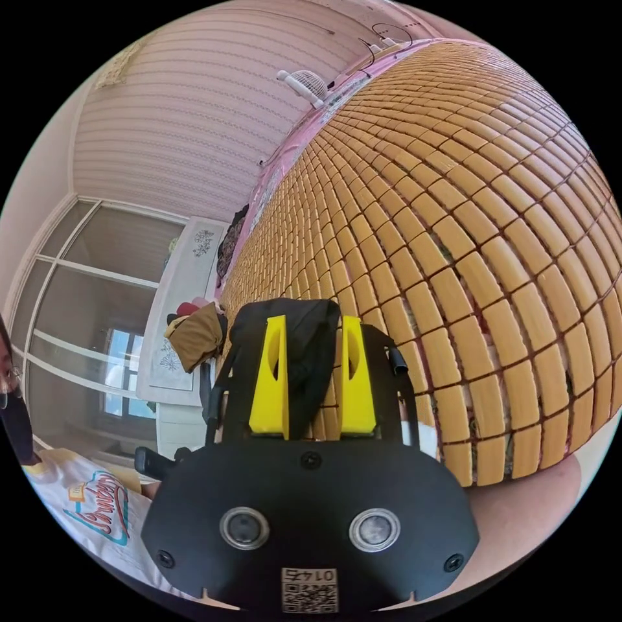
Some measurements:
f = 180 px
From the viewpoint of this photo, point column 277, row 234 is 43.6 cm away.
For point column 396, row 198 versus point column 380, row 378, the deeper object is point column 396, row 198.
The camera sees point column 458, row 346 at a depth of 9.2 cm.
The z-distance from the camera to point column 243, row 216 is 115.4 cm.
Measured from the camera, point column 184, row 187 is 120.4 cm away.
